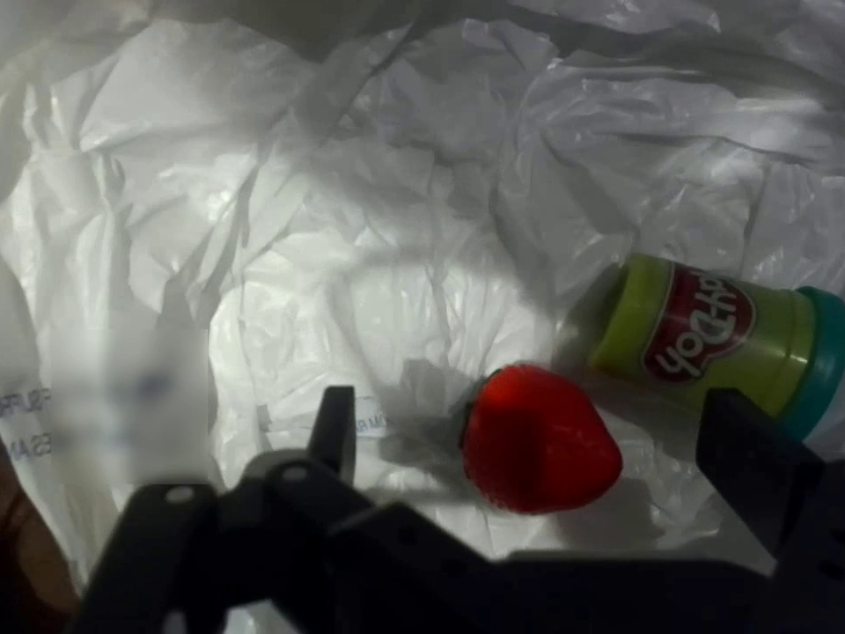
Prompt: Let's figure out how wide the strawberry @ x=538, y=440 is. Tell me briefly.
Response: Somewhere near 44mm.

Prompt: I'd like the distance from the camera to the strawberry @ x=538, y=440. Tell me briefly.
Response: 183mm.

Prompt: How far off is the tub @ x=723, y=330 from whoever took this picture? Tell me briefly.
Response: Close to 171mm.

